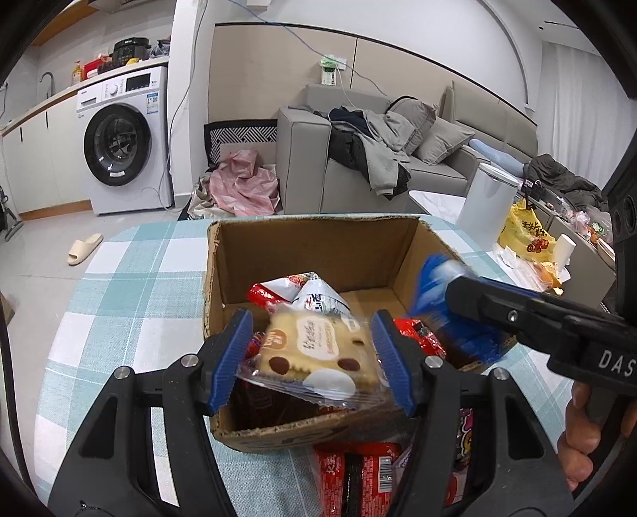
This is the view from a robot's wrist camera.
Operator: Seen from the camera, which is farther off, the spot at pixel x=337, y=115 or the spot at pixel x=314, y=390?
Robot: The farther one is the spot at pixel x=337, y=115.
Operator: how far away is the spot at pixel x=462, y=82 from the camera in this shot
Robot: Depth: 183.4cm.
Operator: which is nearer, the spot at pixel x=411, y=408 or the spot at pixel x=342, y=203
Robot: The nearer one is the spot at pixel x=411, y=408.
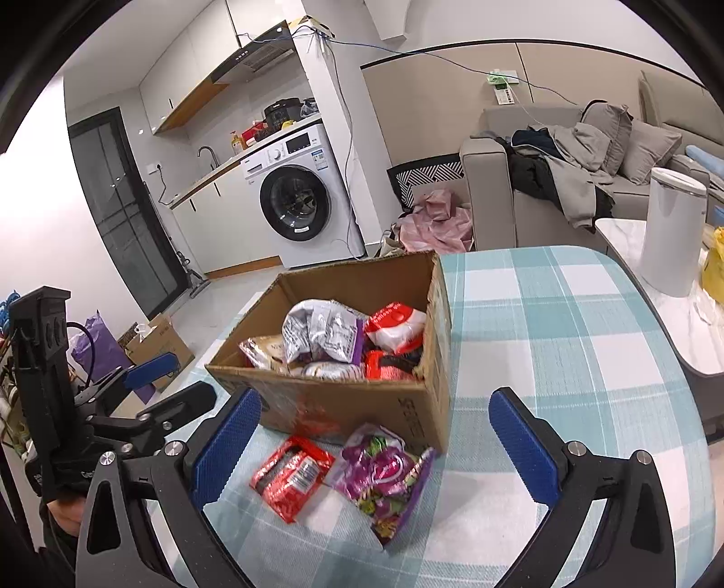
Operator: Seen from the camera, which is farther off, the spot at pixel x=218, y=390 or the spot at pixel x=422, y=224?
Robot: The farther one is the spot at pixel x=422, y=224.
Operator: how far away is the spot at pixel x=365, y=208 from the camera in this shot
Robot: Depth: 191.2cm.
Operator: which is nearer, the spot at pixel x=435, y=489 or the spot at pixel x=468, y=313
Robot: The nearer one is the spot at pixel x=435, y=489.
